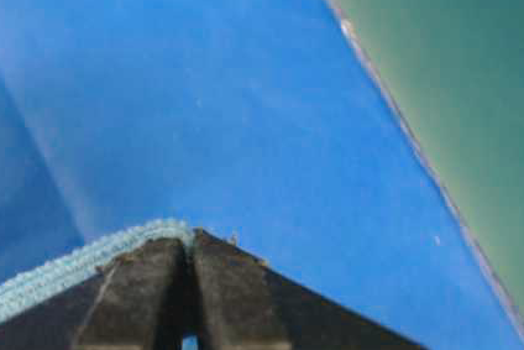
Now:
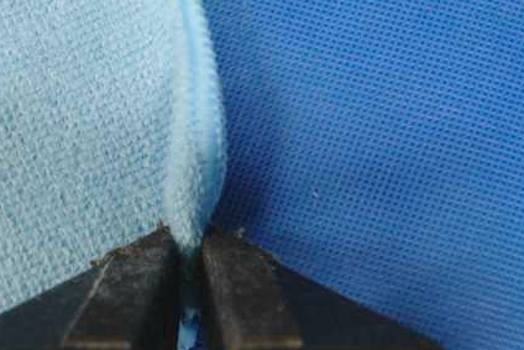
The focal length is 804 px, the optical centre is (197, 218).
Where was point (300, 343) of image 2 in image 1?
on the gripper
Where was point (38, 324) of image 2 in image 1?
on the gripper
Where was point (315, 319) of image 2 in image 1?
on the gripper
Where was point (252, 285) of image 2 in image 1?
on the gripper
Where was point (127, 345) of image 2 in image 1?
on the gripper
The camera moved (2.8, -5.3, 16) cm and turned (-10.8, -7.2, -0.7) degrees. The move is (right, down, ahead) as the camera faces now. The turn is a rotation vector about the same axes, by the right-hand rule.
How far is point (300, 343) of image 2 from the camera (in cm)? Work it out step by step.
In image 1: it moves with the camera, so can't triangulate
Estimated depth ≈ 9.2 cm
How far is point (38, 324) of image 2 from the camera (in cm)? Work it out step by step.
In image 1: it moves with the camera, so can't triangulate
Estimated depth ≈ 9.6 cm
